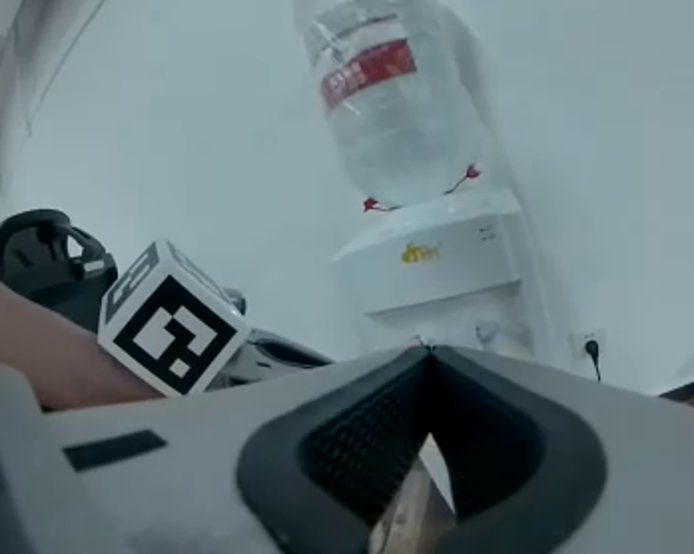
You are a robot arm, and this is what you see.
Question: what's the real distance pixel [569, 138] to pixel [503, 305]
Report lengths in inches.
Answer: 15.3

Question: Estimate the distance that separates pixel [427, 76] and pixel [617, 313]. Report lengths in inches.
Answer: 27.7

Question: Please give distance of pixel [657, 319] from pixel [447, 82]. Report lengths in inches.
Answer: 30.4

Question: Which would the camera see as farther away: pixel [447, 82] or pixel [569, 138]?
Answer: pixel [569, 138]

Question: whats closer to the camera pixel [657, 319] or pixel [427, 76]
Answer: pixel [427, 76]

